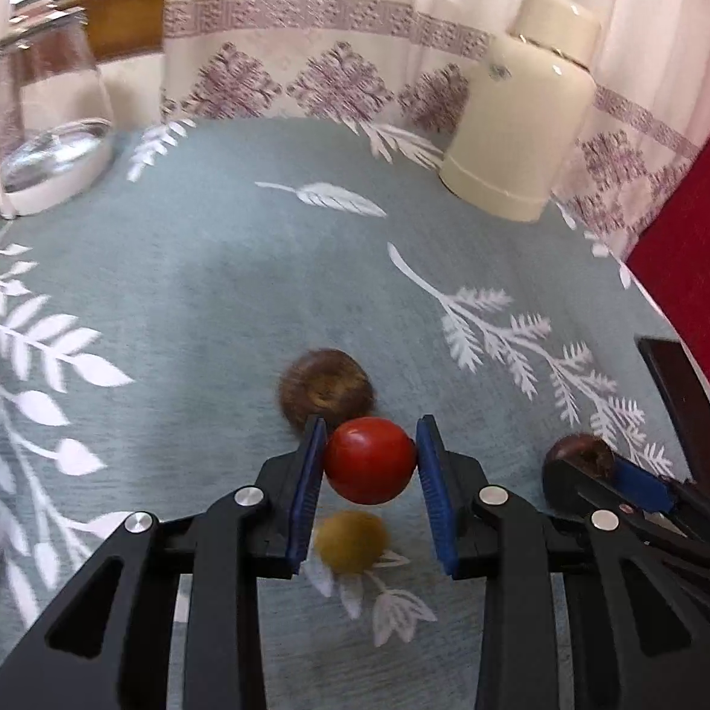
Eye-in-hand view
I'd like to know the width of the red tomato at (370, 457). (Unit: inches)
1.1
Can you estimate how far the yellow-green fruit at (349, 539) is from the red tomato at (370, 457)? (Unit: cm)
4.2
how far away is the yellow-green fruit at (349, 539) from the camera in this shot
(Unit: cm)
12.3
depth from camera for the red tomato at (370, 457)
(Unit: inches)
4.3
